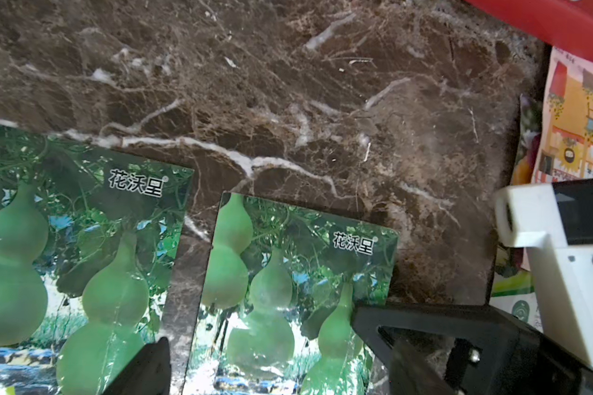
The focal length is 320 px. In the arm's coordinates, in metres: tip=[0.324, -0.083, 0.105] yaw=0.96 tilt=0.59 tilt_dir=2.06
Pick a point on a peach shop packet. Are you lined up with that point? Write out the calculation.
Peach shop packet: at (584, 118)
Going straight down, the gripper lands at: (228, 282)
Offset right in the image ≈ 0.289 m
Offset up in the image ≈ 0.106 m
Image right, in the arm's axes = (cos(yaw), sin(yaw)) = (cos(0.96), sin(0.96)) = (0.574, 0.819)
Image up, in the arm's axes = (-sin(yaw), cos(yaw)) = (-0.819, 0.574)
Move = offset right × image right + offset up × image up = 0.289 × (0.574, 0.819) + 0.106 × (-0.819, 0.574) = (0.079, 0.298) m
Goal = tip + move = (0.324, -0.083) + (0.079, 0.298) = (0.403, 0.215) m
Length of the move = √(0.079² + 0.298²) = 0.308 m
Lined up (within 0.02 m)? 0.308 ≥ 0.02, so no
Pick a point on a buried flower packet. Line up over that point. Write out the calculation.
Buried flower packet: at (527, 128)
Going straight down, the gripper lands at: (228, 282)
Offset right in the image ≈ 0.229 m
Offset up in the image ≈ 0.096 m
Image right, in the arm's axes = (cos(yaw), sin(yaw)) = (cos(0.96), sin(0.96)) = (0.574, 0.819)
Image up, in the arm's axes = (-sin(yaw), cos(yaw)) = (-0.819, 0.574)
Move = offset right × image right + offset up × image up = 0.229 × (0.574, 0.819) + 0.096 × (-0.819, 0.574) = (0.053, 0.243) m
Goal = tip + move = (0.324, -0.083) + (0.053, 0.243) = (0.377, 0.160) m
Length of the move = √(0.053² + 0.243²) = 0.249 m
Already lined up (within 0.02 m)? 0.249 ≥ 0.02, so no
